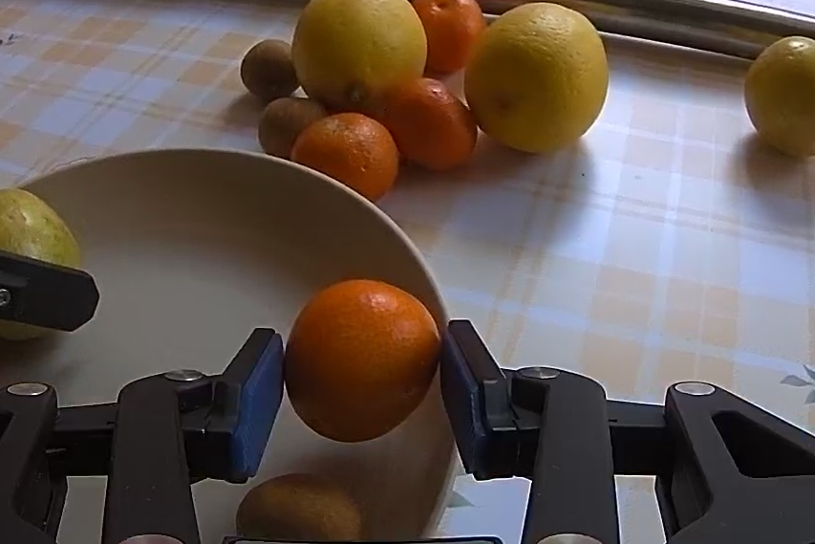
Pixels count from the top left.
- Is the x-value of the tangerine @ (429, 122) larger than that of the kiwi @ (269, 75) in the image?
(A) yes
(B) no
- A
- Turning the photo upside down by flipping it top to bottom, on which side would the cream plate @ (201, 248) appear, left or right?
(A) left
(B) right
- A
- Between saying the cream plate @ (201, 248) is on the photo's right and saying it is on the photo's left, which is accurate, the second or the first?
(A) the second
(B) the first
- A
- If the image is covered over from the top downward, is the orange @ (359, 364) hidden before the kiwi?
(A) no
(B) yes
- A
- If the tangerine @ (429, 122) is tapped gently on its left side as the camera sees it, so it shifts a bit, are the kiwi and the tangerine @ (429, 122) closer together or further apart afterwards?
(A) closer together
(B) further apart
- B
